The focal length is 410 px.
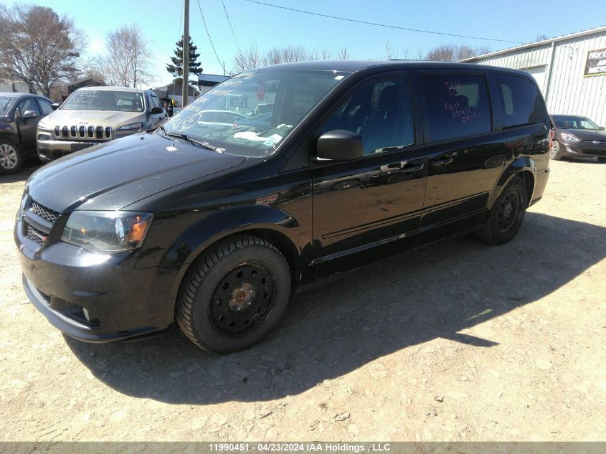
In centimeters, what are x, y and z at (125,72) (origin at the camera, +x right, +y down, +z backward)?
(-2398, -2088, -5556)

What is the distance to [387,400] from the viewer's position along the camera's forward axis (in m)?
2.37

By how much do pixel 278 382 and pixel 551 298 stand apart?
8.56ft

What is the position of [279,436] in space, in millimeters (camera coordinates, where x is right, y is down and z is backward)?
(-121, 1073, -2111)

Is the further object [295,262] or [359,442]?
[295,262]

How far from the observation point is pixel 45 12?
44094 mm

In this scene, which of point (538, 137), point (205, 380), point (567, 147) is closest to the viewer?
point (205, 380)

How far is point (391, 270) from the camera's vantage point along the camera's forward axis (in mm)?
4070

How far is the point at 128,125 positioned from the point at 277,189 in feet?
20.5

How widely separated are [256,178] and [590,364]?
2.52 meters

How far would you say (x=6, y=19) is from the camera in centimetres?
4306

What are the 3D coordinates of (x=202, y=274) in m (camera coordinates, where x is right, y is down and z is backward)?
(-0.58, 0.28, -2.40)

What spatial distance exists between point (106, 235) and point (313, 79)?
1.92 metres

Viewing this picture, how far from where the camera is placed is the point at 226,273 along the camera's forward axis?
98.4 inches

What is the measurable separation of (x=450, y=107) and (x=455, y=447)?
108 inches

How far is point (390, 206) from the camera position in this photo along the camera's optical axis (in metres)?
3.25

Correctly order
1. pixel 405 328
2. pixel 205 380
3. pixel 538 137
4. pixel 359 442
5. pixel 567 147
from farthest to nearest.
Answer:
pixel 567 147
pixel 538 137
pixel 405 328
pixel 205 380
pixel 359 442

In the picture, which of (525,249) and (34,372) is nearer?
(34,372)

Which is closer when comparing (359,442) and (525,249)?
(359,442)

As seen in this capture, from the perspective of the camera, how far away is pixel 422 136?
3.41 metres

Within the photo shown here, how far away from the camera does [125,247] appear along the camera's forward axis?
2.19 metres

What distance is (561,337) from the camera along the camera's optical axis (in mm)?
3039

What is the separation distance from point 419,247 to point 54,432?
9.69 feet
